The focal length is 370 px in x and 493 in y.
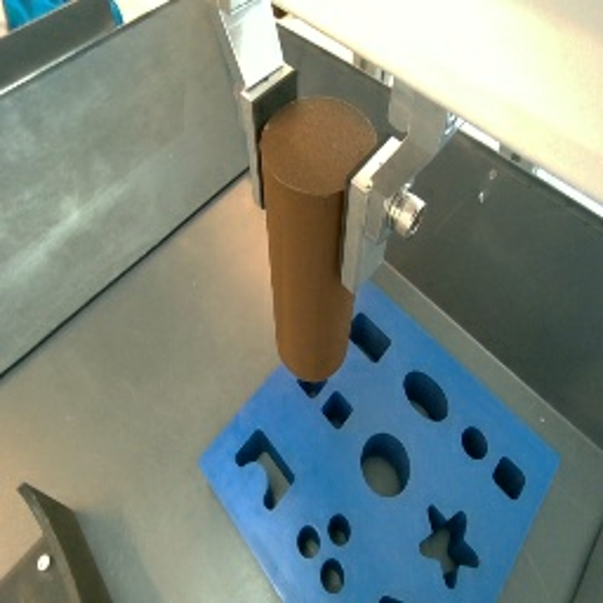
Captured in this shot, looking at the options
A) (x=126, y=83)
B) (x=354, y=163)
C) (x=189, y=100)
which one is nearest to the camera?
(x=354, y=163)

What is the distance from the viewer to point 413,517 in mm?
307

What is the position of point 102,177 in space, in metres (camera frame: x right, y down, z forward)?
(-0.257, -0.124, 0.488)

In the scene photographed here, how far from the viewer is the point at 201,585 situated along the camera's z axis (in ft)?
1.104

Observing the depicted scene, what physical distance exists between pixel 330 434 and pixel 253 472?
7.5cm

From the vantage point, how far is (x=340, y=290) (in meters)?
0.148

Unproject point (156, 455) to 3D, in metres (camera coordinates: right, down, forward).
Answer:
(-0.148, 0.124, 0.391)

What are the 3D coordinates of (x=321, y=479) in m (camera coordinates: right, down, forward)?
(0.024, 0.118, 0.324)

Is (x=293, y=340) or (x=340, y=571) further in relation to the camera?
(x=340, y=571)

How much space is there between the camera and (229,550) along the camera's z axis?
349 millimetres

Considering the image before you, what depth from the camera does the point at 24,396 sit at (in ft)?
1.407

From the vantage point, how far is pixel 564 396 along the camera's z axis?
377mm

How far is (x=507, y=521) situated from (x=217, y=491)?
0.805 feet

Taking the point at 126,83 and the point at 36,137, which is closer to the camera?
the point at 36,137

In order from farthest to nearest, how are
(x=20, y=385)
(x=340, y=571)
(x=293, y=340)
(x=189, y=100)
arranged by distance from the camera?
1. (x=189, y=100)
2. (x=20, y=385)
3. (x=340, y=571)
4. (x=293, y=340)

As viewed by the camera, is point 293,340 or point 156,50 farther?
point 156,50

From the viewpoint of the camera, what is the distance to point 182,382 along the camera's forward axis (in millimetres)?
427

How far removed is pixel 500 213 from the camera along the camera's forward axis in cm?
34.5

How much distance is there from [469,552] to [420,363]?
13.0 cm

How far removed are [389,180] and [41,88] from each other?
0.503 meters

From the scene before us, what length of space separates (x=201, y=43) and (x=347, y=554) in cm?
54.3

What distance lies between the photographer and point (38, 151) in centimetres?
44.9

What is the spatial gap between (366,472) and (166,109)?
45.2cm
